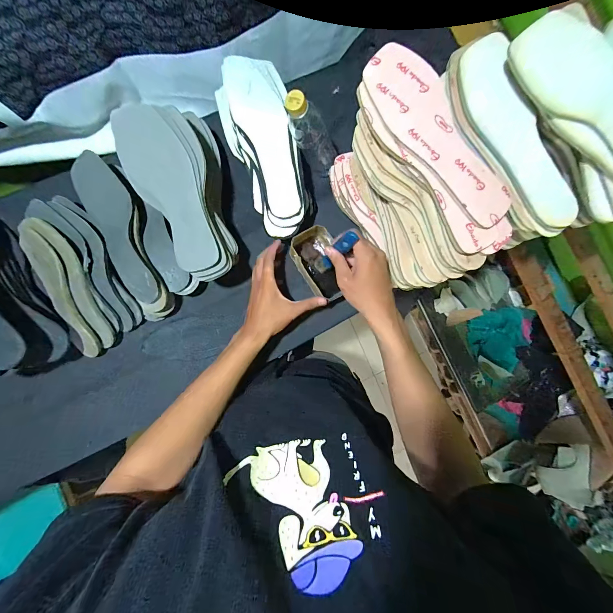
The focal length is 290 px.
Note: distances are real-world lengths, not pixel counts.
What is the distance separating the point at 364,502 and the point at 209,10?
776 millimetres

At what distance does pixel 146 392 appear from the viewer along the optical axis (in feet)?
1.659

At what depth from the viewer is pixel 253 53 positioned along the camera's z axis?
0.623 m

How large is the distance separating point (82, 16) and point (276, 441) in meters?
0.736

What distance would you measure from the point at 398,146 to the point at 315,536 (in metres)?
0.386

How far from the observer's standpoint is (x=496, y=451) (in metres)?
0.882

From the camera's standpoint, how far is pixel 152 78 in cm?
62.6

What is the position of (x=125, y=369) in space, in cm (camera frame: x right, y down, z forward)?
(-32.1, 11.2, 50.6)

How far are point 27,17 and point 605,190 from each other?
85.6cm

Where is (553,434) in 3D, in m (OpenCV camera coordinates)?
(0.712, 0.368, 0.822)

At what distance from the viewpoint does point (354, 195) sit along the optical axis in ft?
1.576

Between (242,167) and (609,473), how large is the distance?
113.7 centimetres

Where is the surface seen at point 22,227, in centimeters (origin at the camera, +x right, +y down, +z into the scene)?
(-47.7, -13.2, 47.9)

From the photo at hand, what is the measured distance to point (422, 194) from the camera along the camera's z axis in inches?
14.41

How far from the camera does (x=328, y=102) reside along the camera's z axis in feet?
1.867

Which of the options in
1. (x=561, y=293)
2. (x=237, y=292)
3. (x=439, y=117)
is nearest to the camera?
(x=439, y=117)

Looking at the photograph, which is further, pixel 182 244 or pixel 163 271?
pixel 163 271

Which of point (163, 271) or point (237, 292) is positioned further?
point (237, 292)

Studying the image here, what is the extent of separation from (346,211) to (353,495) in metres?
0.434

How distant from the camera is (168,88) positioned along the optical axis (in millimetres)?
654

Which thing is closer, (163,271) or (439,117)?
(439,117)

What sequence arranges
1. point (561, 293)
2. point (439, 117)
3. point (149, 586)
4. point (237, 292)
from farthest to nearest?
1. point (561, 293)
2. point (237, 292)
3. point (439, 117)
4. point (149, 586)

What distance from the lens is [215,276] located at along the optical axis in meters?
0.441
